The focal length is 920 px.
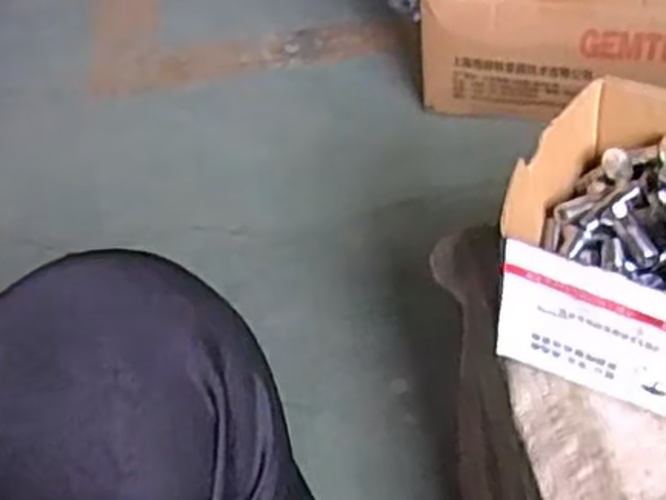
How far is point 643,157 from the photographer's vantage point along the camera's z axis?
0.500 meters

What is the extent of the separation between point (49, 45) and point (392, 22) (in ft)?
1.643

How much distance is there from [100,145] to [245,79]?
0.739 feet

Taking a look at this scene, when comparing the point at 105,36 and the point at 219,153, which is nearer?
the point at 219,153

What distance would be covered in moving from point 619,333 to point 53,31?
1188mm

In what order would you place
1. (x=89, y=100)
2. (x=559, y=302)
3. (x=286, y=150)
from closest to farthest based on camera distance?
(x=559, y=302), (x=286, y=150), (x=89, y=100)

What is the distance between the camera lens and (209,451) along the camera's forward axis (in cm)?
35.8

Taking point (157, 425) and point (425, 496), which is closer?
point (157, 425)

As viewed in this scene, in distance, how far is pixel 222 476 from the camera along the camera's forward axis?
0.367 metres

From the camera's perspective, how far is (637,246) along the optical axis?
0.460 meters

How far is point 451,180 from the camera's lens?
1049mm

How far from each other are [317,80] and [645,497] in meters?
0.932

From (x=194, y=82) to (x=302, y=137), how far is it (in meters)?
0.214

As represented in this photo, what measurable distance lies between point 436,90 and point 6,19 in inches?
29.30

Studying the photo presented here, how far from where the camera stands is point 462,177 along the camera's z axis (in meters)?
1.046

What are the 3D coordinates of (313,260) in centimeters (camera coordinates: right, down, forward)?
(-2.1, 1.2, 99.2)

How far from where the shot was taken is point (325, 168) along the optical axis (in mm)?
1111

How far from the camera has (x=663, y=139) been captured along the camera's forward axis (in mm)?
492

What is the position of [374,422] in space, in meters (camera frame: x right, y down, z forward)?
(0.038, 0.158, 0.839)

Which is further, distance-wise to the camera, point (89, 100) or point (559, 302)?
point (89, 100)

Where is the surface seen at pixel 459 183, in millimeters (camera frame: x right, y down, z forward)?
(144, -75, 1041)

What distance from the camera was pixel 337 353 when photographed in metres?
0.893

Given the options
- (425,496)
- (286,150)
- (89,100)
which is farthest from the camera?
(89,100)
